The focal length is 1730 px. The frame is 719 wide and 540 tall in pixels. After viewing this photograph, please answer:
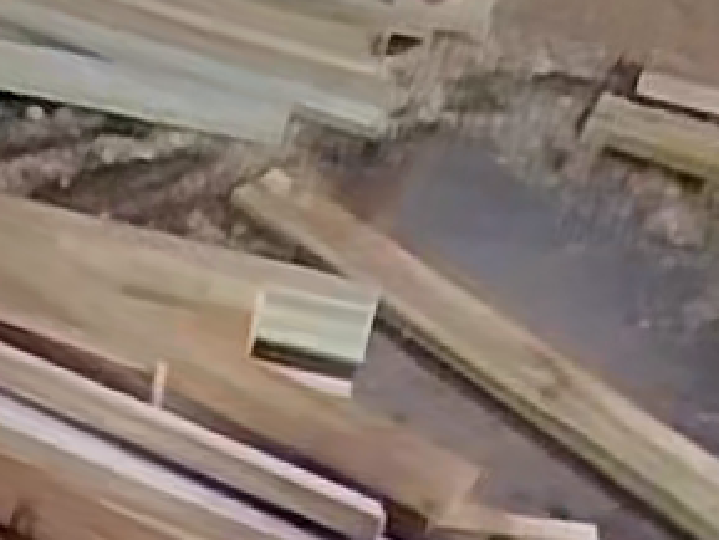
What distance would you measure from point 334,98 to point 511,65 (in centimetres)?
16.0

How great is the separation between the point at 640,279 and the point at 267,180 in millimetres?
249

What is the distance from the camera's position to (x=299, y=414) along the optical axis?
890 mm

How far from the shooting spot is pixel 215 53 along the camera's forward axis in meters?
1.218

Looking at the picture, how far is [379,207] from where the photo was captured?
1.127m

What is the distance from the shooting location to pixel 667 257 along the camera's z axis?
1137mm

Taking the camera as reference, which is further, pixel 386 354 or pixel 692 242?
pixel 692 242

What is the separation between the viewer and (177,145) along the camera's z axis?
1.161 m

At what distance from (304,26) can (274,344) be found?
343 mm

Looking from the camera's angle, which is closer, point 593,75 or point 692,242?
point 692,242

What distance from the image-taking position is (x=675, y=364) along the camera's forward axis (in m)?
1.057

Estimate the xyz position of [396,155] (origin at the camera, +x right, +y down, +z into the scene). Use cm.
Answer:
(2.5, -7.7, 117.1)

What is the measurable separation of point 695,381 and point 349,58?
343 mm

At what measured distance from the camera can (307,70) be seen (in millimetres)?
1212

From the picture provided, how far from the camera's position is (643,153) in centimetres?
121.2

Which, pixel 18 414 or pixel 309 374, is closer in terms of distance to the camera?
pixel 18 414

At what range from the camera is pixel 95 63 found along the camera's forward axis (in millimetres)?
1204

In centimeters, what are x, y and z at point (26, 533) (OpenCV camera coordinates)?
(-14.9, 11.8, 76.4)

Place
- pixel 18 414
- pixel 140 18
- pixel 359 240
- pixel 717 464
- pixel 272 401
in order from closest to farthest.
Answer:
1. pixel 18 414
2. pixel 272 401
3. pixel 717 464
4. pixel 359 240
5. pixel 140 18

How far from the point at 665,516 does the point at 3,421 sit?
14.93 inches

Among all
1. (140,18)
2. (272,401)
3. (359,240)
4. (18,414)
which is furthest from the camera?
(140,18)

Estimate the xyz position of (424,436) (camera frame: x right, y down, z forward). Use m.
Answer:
(0.035, 0.089, 0.931)

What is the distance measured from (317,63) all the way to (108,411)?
0.462 m
